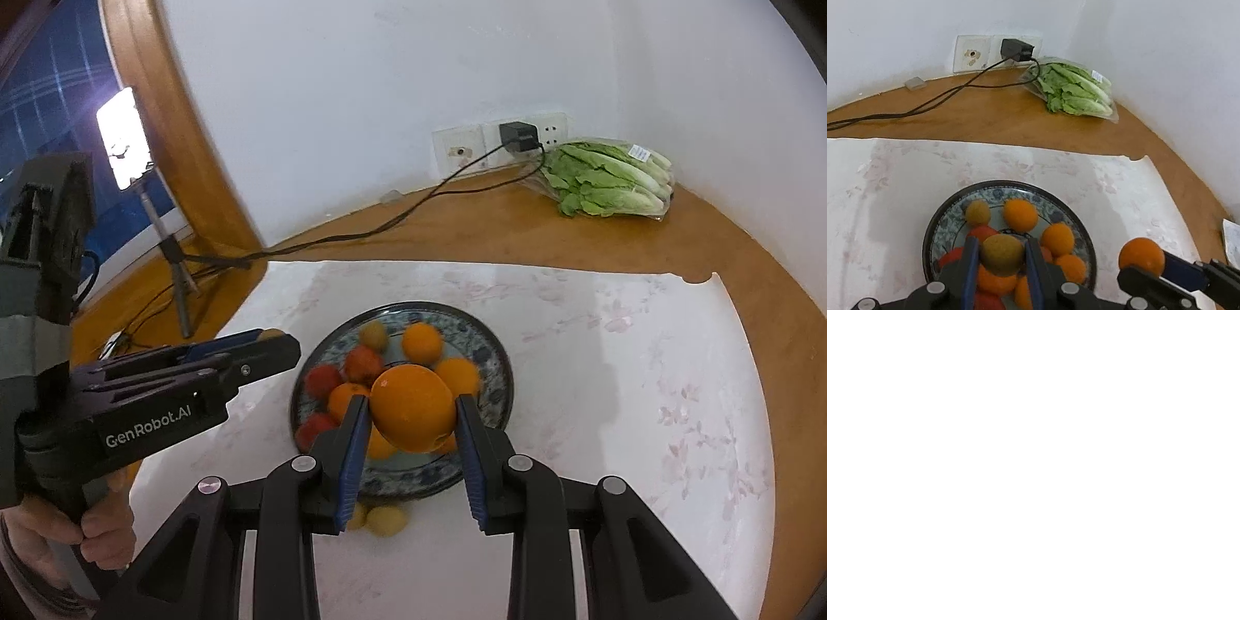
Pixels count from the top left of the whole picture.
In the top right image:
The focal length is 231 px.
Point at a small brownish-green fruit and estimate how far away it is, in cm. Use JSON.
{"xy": [1002, 253], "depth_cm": 11.3}
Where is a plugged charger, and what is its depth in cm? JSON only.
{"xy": [1016, 48], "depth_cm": 43.9}
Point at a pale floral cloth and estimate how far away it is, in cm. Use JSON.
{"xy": [841, 229], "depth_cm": 19.6}
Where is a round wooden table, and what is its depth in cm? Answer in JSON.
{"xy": [972, 117], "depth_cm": 36.9}
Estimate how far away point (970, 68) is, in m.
0.463
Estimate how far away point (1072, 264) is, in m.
0.195
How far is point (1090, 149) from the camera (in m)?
0.390
